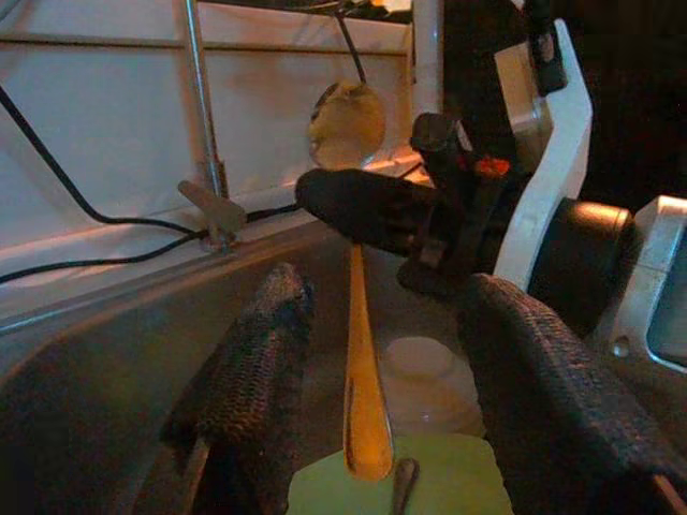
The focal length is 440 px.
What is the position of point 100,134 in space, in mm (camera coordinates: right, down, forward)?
(-225, -119, 402)

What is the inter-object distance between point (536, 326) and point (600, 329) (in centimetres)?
6.9

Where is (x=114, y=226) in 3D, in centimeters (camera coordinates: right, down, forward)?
(-22.3, -3.5, 42.3)

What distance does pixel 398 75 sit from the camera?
0.65 m

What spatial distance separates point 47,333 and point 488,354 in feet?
1.12

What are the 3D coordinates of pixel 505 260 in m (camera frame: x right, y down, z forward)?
(0.047, -0.001, 0.129)

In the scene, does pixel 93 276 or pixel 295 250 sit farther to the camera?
pixel 295 250

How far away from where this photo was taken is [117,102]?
15.95 inches

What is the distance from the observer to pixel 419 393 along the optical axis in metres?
0.46

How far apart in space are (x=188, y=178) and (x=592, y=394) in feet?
1.55

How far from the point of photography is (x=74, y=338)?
33.5cm

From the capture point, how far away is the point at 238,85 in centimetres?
48.0

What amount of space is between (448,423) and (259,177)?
0.35 meters

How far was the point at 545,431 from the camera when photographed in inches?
2.50

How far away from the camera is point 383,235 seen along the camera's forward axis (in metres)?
0.18

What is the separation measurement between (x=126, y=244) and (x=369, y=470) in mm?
387

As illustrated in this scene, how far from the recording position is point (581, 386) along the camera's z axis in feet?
0.20

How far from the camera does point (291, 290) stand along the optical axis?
8.9 centimetres

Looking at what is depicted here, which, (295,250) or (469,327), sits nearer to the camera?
(469,327)

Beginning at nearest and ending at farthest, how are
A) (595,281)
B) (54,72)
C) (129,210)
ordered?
(595,281)
(54,72)
(129,210)

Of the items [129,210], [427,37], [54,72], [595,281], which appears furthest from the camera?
[427,37]

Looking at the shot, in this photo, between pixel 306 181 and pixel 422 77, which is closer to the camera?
pixel 306 181
